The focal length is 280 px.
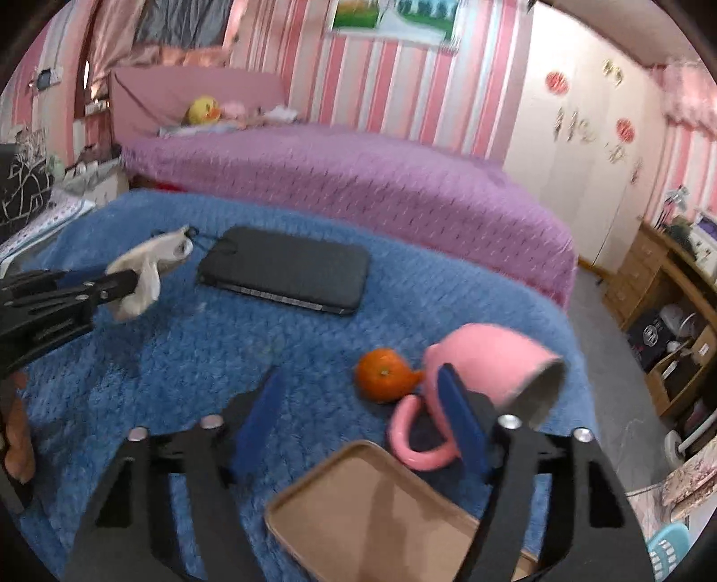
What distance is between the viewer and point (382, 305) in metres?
0.237

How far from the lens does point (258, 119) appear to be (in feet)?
5.869

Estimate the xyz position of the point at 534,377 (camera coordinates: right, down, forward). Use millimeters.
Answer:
(80, 38, 104)

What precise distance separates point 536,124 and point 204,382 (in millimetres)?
2368

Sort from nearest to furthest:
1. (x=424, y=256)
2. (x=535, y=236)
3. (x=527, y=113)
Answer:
(x=424, y=256) < (x=535, y=236) < (x=527, y=113)

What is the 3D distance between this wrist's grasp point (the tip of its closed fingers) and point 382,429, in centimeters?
5.3

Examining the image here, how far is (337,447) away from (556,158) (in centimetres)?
239.9

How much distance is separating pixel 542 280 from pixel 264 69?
2970 millimetres

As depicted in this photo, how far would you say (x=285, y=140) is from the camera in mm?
1099

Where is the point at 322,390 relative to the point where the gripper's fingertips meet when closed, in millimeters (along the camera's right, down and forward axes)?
(-24, 25, 40)

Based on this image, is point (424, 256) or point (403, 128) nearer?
point (424, 256)

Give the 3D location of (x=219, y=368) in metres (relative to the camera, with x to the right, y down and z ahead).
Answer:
(-0.095, 0.051, 0.166)

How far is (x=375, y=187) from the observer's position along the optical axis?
783 millimetres

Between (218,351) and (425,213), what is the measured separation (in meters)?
0.734

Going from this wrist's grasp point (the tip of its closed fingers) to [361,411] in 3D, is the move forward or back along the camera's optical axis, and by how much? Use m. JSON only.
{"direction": "forward", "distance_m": 0.032}

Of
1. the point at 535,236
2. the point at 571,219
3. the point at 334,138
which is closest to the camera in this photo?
the point at 535,236

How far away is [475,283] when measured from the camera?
0.271 meters

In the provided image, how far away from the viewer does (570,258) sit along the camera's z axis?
2.303 ft

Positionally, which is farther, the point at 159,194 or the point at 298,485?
the point at 159,194

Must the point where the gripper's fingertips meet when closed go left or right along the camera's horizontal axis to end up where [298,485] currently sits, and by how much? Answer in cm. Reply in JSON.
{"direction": "left", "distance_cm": 3.2}

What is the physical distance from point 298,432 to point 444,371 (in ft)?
0.304

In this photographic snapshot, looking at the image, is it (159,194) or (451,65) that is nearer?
(159,194)

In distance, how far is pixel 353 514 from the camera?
10.7 cm

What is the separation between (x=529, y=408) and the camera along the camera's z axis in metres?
0.147

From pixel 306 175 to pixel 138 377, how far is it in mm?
801

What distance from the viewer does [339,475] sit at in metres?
0.124

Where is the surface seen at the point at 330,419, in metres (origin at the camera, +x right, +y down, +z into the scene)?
(-0.017, 0.075, 0.154)
